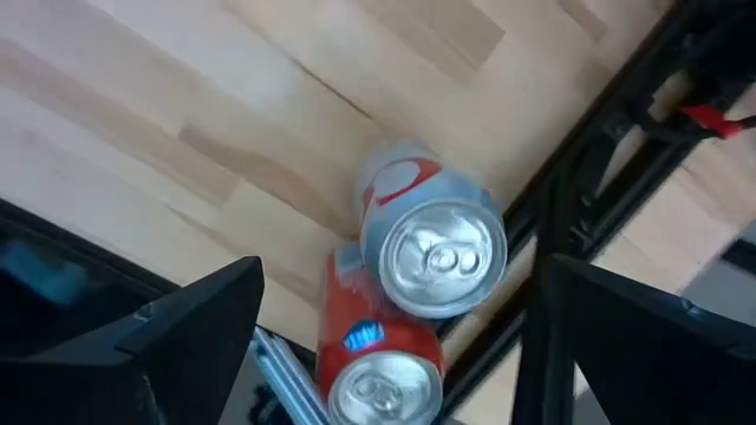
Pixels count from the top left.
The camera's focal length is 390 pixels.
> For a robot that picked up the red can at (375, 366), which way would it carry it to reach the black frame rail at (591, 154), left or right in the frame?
right
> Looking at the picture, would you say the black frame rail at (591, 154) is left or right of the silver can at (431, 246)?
right
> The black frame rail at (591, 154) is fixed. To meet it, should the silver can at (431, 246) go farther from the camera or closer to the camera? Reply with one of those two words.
farther
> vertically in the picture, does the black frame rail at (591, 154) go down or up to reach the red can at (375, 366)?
down
